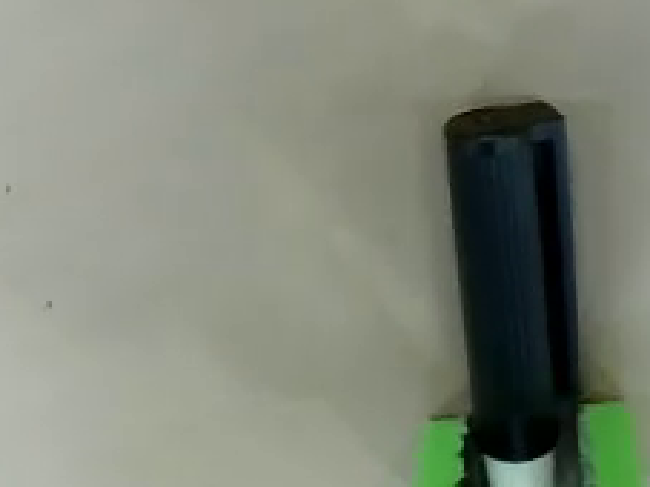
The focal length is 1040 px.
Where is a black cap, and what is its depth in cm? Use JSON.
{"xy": [508, 153], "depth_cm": 12.7}
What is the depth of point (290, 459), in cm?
15.5
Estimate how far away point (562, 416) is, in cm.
14.4
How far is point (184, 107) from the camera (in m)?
0.134
